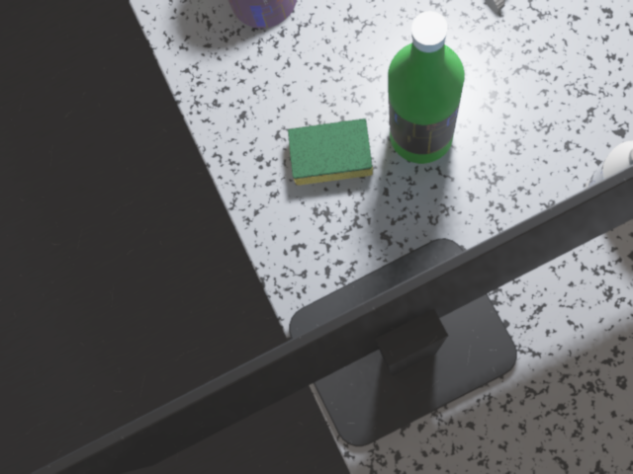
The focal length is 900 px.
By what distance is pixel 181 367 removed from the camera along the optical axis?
5.454 feet

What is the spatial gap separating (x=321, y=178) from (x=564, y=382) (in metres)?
0.355

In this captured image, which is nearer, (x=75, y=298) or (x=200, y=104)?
(x=200, y=104)

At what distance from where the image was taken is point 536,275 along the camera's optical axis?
1017mm

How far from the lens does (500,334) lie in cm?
99.9

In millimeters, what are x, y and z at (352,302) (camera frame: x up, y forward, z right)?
(-75, 1021, 41)

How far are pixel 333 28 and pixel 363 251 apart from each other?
278 mm

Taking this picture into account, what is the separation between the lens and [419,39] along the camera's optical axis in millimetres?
764

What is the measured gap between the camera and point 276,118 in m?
1.080

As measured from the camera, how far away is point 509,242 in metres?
0.567

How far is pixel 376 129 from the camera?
3.496 ft

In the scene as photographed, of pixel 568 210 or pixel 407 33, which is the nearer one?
pixel 568 210

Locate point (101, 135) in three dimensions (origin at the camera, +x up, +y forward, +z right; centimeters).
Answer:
(19.8, 176.1, -42.1)

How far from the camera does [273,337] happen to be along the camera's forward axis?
1.657 metres

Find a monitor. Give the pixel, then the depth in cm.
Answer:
[397,330], 74.2 cm

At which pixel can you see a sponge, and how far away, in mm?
(330, 151), 1028 mm

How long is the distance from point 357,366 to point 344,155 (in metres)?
0.240

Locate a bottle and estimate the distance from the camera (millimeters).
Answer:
(424,92), 847 millimeters

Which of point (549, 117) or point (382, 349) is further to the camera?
point (549, 117)

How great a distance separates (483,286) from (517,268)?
0.035m
